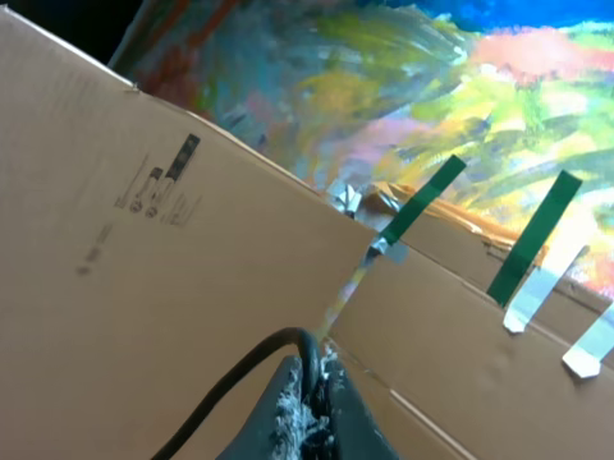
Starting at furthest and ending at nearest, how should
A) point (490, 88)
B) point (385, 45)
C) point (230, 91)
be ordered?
point (230, 91) → point (385, 45) → point (490, 88)

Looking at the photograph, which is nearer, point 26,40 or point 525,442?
point 26,40

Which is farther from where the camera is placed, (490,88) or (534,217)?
(490,88)

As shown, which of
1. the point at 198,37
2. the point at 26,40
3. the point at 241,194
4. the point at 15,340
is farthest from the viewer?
the point at 198,37

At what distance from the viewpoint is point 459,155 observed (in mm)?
1007

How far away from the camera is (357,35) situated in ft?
4.09

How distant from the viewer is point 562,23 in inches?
36.95

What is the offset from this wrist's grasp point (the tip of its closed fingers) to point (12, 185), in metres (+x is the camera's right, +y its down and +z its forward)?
(-0.298, -0.078, 0.328)

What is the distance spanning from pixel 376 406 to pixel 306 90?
0.94m

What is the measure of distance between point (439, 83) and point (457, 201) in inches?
12.83

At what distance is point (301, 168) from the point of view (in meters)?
1.25

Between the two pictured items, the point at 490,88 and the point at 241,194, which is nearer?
the point at 241,194

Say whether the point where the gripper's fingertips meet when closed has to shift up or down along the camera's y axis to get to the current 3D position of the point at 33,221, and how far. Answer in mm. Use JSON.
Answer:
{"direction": "up", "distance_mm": 43}

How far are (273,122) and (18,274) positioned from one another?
99.3cm

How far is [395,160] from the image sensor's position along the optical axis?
42.98 inches

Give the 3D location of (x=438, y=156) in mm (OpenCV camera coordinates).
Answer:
(330, -185, 1035)

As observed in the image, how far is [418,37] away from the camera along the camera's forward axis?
44.60 inches

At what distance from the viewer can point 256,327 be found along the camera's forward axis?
854 mm

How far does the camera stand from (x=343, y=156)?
1.18 m

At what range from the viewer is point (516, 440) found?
2.691ft

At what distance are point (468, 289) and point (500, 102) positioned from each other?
0.45 meters

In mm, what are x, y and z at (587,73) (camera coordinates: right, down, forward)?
(619, -346, 890)

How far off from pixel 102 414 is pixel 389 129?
2.994 feet

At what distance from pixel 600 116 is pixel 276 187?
2.356ft

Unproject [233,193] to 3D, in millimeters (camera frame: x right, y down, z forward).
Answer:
(-110, -55, 630)

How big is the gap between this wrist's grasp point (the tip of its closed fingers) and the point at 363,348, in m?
0.98

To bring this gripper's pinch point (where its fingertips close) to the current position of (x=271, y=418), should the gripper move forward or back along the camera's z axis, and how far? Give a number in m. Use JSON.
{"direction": "back", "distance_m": 0.030}
